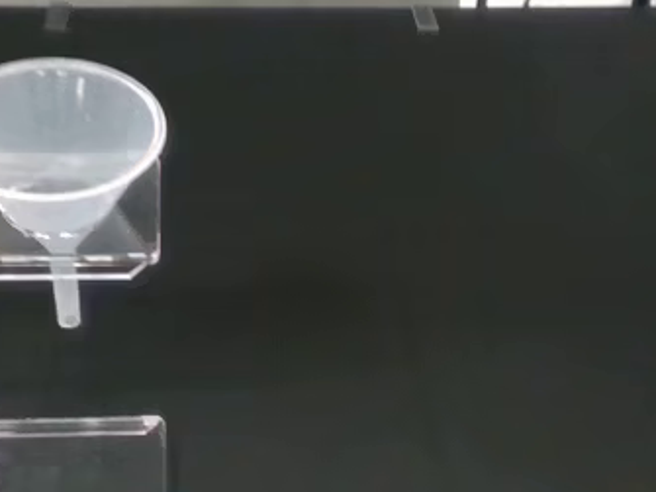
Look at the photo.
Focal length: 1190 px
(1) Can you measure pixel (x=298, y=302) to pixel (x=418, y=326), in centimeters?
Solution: 7.4 centimeters
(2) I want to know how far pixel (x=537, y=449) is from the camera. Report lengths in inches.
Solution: 25.8 inches
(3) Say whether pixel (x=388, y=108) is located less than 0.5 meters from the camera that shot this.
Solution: No
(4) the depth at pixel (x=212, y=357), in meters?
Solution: 0.690 meters
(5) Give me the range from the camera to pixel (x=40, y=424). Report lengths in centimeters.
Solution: 63.7 centimeters
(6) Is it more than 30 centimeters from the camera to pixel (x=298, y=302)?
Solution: Yes
